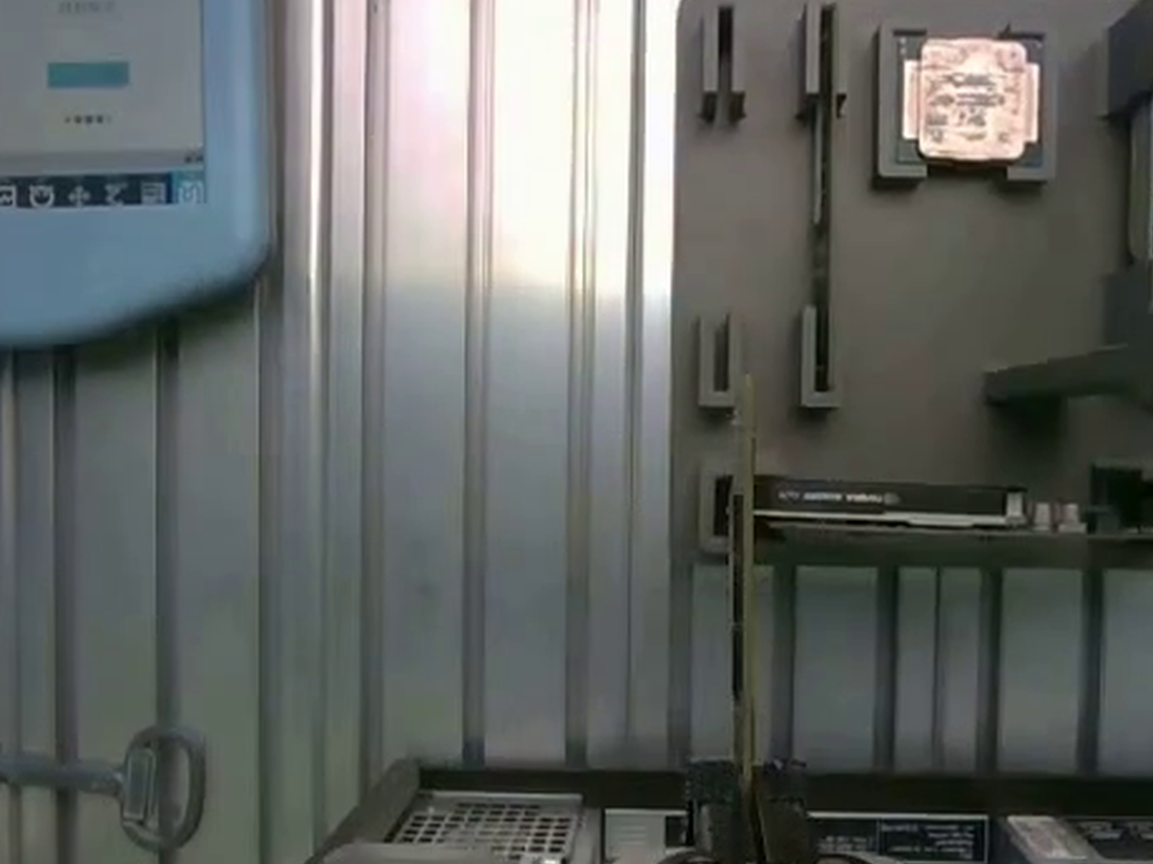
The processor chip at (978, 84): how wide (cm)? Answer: Around 4.4 cm across.
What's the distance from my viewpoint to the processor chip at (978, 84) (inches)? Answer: 14.0 in, roughly.
